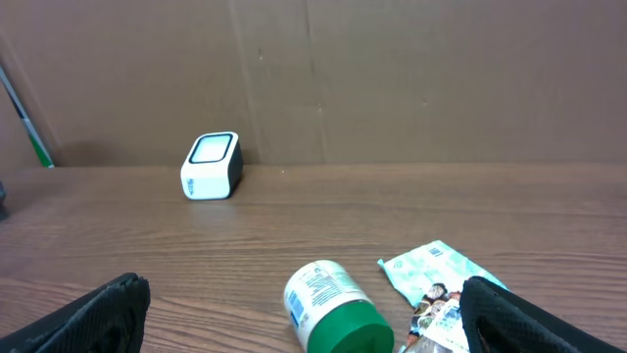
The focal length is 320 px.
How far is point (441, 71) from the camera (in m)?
0.53
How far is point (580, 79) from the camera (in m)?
0.48
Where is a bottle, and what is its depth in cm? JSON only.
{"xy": [336, 309], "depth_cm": 23.2}
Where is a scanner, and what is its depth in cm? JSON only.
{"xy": [212, 164], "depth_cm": 55.8}
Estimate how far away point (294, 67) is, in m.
0.59
